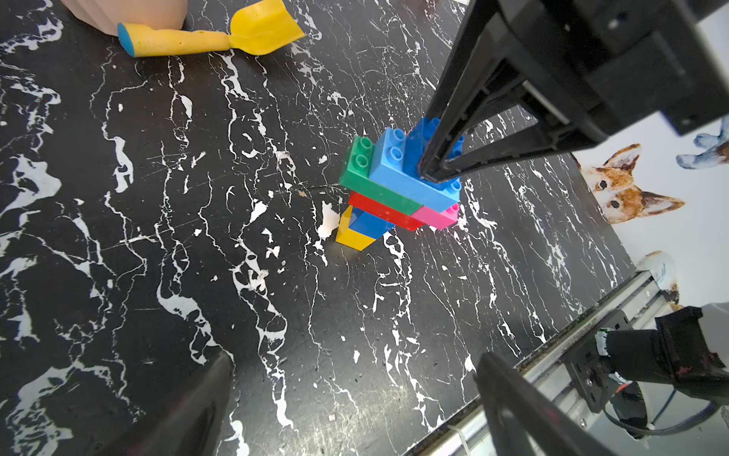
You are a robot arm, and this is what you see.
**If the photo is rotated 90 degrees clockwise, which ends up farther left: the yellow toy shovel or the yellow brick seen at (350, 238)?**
The yellow brick.

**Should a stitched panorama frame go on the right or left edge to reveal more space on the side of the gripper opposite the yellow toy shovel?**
Right.

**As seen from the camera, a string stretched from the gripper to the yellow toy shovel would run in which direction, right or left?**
Left.

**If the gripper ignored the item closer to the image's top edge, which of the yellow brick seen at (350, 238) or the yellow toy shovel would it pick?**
The yellow brick.

